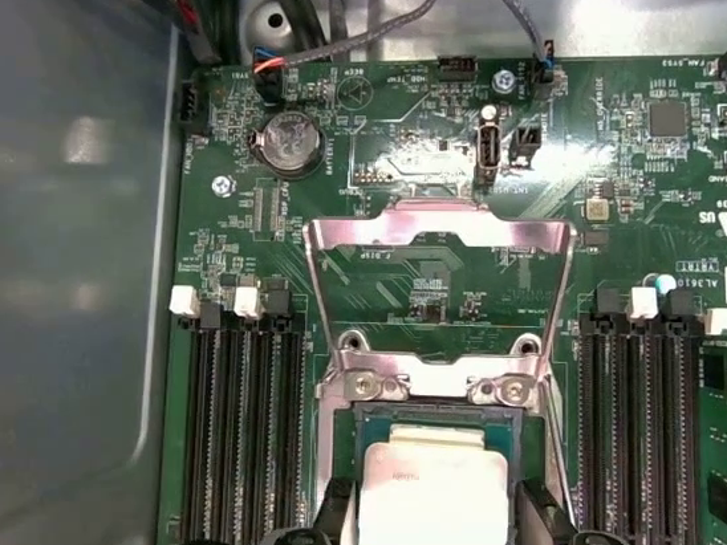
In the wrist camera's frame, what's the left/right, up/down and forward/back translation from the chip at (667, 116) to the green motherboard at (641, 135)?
0.8 cm to the left; 0.6 cm down; 0.0 cm forward

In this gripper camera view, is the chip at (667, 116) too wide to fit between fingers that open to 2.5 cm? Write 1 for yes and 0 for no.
0

